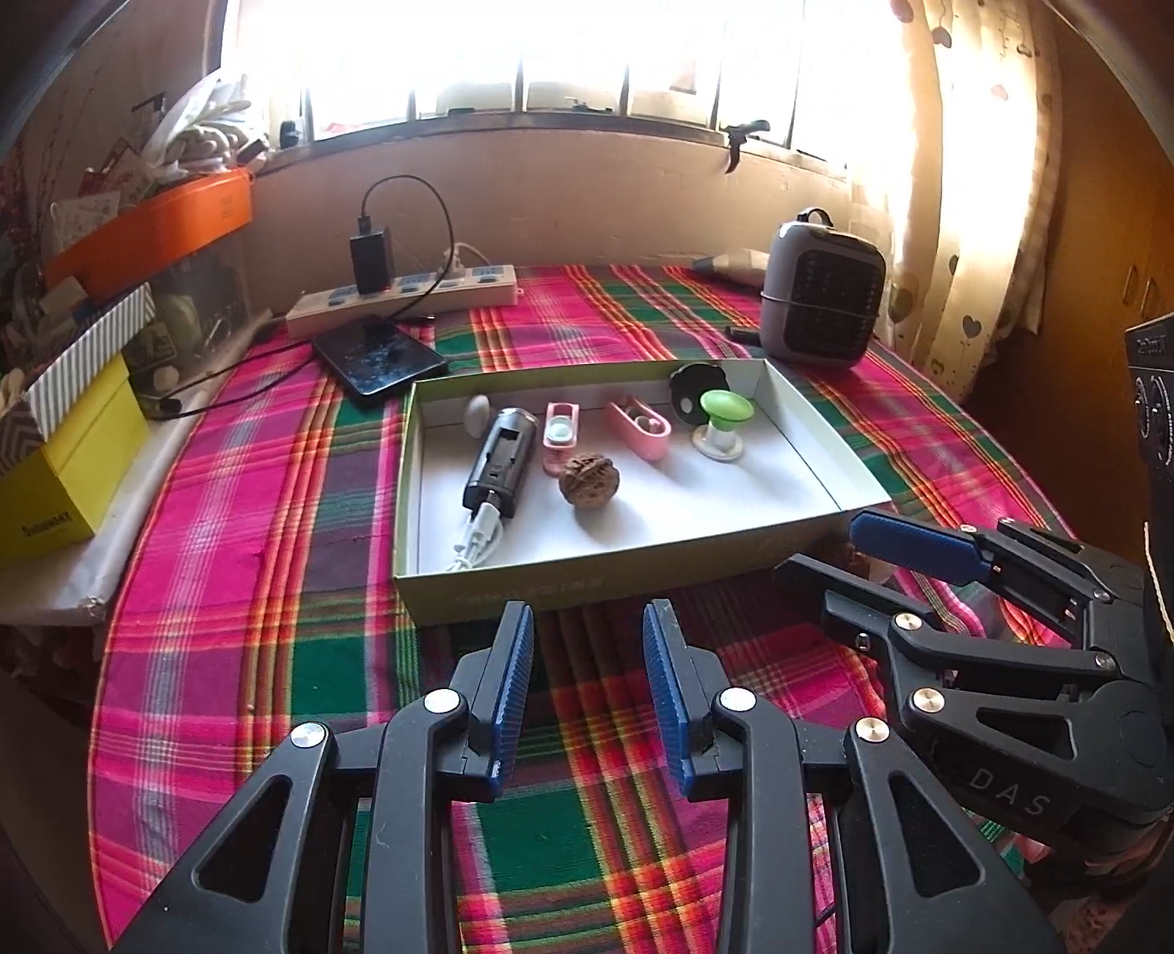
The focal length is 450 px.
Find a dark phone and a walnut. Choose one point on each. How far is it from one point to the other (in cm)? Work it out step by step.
Dark phone: at (373, 356), depth ≈ 33.0 cm
Walnut: at (588, 481), depth ≈ 21.9 cm
Gap in the image plane ≈ 20.8 cm
Depth gap = 33.0 - 21.9 = 11.1 cm
Distance = sqrt(gap in the image plane^2 + depth gap^2) = sqrt(20.8^2 + 11.1^2) = 23.6 cm
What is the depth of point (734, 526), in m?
0.23
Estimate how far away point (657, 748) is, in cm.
15.0
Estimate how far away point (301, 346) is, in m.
0.38
